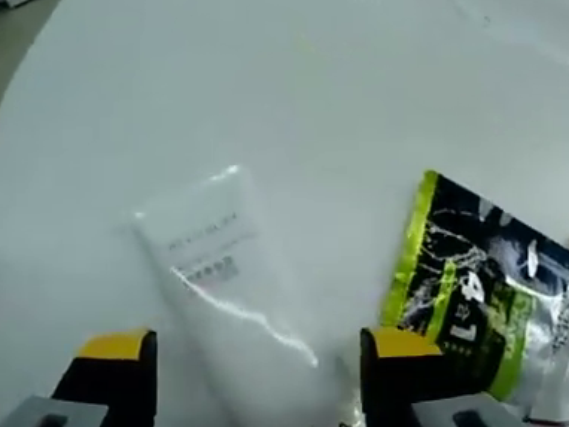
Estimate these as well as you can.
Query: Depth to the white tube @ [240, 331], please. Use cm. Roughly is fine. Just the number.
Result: 13
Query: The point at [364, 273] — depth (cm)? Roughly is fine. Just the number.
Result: 14
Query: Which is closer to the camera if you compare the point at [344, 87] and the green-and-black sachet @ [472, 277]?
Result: green-and-black sachet @ [472, 277]
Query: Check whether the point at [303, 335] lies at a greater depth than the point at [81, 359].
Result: Yes
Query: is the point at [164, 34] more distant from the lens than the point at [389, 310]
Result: Yes
